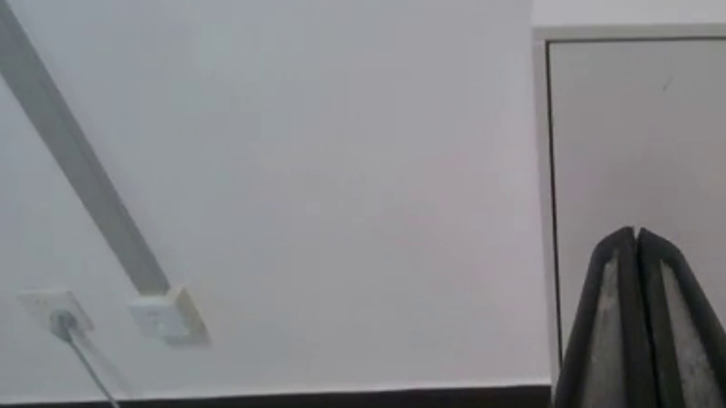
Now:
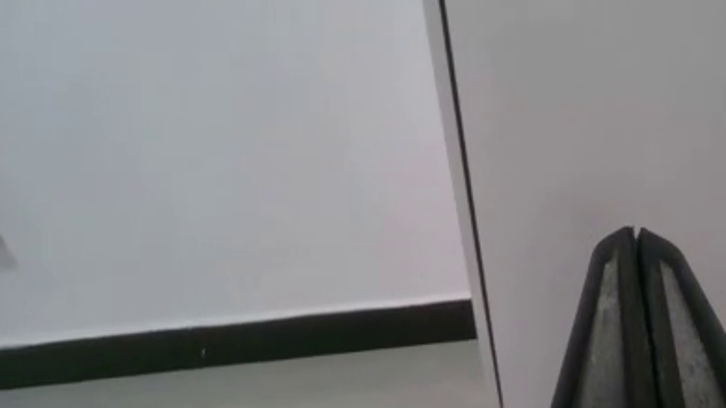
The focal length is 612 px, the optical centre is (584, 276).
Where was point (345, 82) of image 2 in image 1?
[468, 239]
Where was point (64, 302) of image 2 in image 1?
[242, 369]
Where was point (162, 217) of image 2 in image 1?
[322, 318]
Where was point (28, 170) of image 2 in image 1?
[237, 285]
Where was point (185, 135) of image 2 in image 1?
[347, 267]
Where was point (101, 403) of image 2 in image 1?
out of view
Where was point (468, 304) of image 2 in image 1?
[541, 387]
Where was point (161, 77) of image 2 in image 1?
[337, 231]
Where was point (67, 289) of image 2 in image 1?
[246, 361]
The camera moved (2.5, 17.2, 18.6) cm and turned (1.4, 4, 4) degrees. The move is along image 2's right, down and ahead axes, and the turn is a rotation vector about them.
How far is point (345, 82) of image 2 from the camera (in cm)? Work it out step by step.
Match in image 1: (468, 239)
Lens distortion: small
With the camera's turn undone = (468, 239) rotated by (-1.4, -4, -4) degrees = (421, 263)
Disparity in y = 263 − 82 = 181 px
Pixels from centre = 263 − 276 = -13 px
Depth = (focal length × move down − pixels from centre × move ahead) / disparity = (612 × 17.2 − (-13) × 18.6) / 181 = (10526.4 − (-241.8)) / 181 = 10768.2 / 181 = 59.5 cm
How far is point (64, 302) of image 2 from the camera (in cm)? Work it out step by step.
Match in image 1: (242, 369)
Lens distortion: small
With the camera's turn undone = (242, 369) rotated by (-1.4, -4, -4) degrees = (190, 415)
Disparity in x = 190 − 64 = 126 px
Pixels from centre = 190 − 584 = -394 px
Depth = (focal length × move right − pixels from centre × move ahead) / disparity = (612 × 2.5 − (-394) × 18.6) / 126 = (1530 − (-7328.4)) / 126 = 8858.4 / 126 = 70.3 cm
